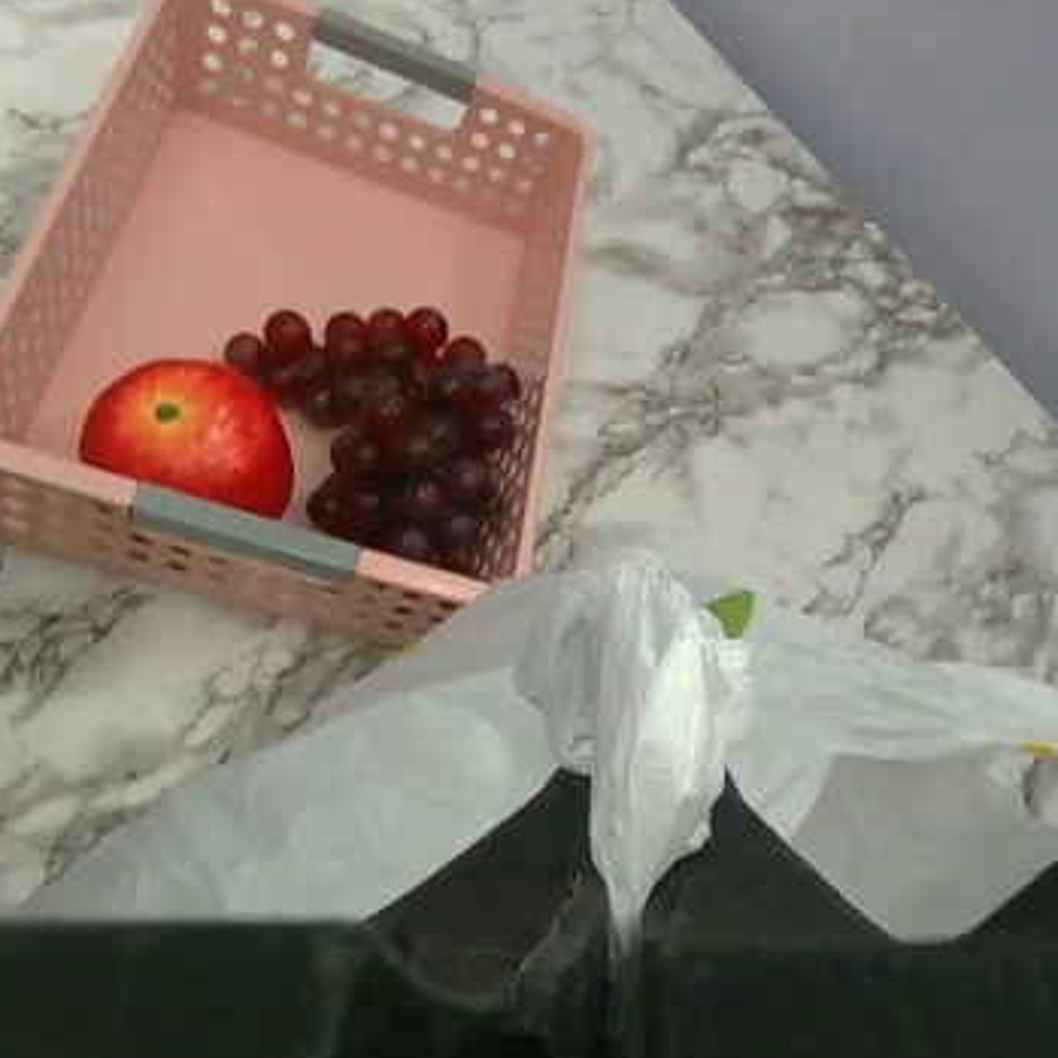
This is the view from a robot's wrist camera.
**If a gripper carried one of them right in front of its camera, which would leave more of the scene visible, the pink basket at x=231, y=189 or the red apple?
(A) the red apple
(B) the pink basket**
A

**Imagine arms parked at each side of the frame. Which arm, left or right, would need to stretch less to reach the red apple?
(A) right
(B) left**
B

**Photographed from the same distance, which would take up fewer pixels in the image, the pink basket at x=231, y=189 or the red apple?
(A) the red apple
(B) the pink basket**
A

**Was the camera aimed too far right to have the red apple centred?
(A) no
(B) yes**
B

